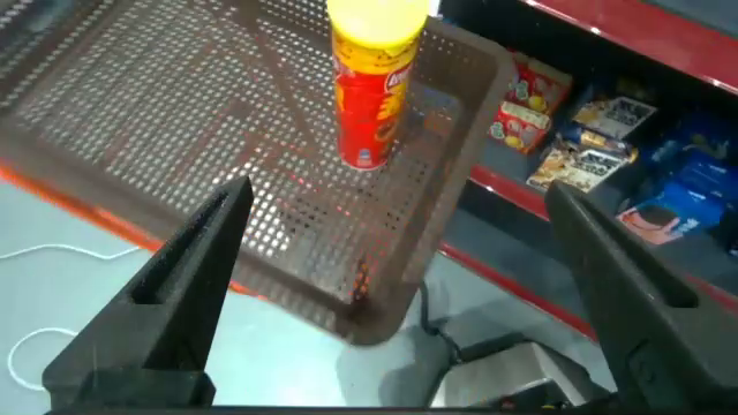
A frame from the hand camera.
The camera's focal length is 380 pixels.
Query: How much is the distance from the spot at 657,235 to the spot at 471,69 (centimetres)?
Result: 50.1 centimetres
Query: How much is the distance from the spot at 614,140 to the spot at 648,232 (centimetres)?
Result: 18.5 centimetres
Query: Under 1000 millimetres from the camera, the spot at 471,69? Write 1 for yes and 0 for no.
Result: 1
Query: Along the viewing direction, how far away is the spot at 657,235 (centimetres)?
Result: 65.9 centimetres
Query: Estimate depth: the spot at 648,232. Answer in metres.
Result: 0.667 metres
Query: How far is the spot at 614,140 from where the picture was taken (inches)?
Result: 24.7 inches
